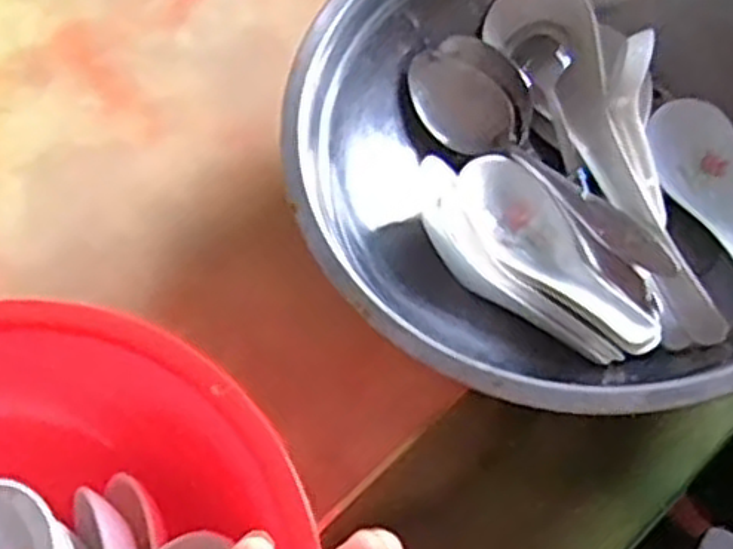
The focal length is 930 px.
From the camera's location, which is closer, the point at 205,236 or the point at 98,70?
the point at 205,236

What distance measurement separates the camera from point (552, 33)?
459 mm

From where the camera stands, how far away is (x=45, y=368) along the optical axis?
1.243 feet

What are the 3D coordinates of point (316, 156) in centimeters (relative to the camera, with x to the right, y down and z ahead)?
(-1.9, -4.9, 40.0)

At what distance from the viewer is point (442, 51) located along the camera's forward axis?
0.46m

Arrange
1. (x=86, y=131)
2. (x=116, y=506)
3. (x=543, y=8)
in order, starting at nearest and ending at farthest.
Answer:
(x=116, y=506) < (x=543, y=8) < (x=86, y=131)

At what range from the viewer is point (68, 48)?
528mm

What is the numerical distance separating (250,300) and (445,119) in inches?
5.03

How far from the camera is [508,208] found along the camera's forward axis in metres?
0.43

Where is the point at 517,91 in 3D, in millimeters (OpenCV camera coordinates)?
(75, -89, 449)

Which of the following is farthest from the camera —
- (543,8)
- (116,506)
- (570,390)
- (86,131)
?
(86,131)

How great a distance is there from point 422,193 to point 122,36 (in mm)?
211

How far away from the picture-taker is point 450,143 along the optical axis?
44.8 cm

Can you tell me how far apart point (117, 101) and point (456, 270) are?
212 millimetres

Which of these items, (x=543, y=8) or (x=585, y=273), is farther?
(x=543, y=8)

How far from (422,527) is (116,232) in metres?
0.21

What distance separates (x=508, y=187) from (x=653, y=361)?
0.11 meters

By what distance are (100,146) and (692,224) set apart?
301mm

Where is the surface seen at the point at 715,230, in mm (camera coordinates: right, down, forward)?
(158, -19, 400)

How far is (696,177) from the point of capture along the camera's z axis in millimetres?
434

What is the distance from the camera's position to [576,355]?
39.6 cm

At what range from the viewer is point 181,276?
45.9 cm
